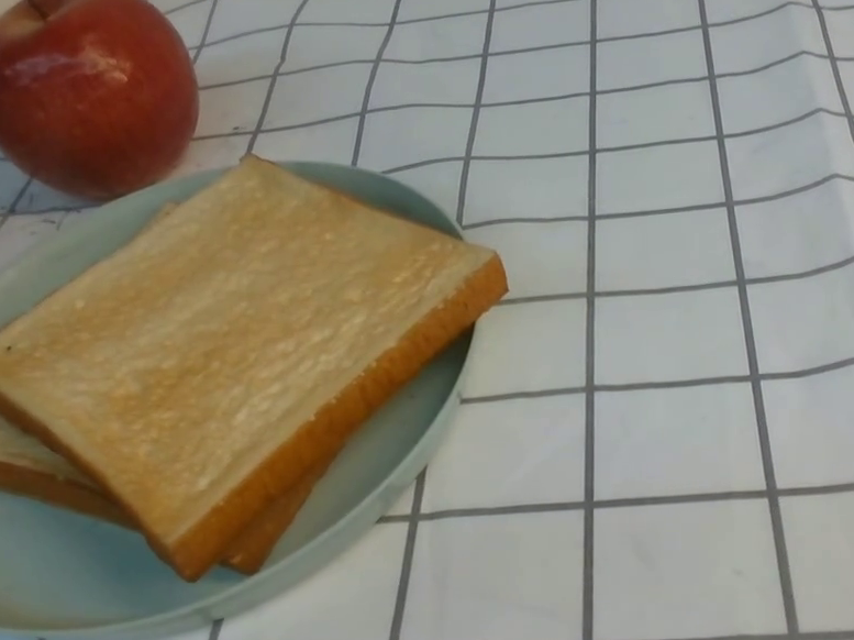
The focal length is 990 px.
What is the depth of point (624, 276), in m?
0.321
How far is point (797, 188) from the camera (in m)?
0.337
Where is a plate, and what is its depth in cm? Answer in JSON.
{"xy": [25, 569], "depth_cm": 27.1}
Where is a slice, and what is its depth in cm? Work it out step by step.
Position in the image: (201, 365)
Opposite edges: (78, 468), (371, 206)
Apparent size = sqrt((371 - 78)**2 + (468 - 206)**2) = 393 px
Real size ~ 11.1 cm
Depth = focal length * real size / apparent size = 990 * 11.1 / 393 = 28.0 cm
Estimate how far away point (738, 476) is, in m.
0.261
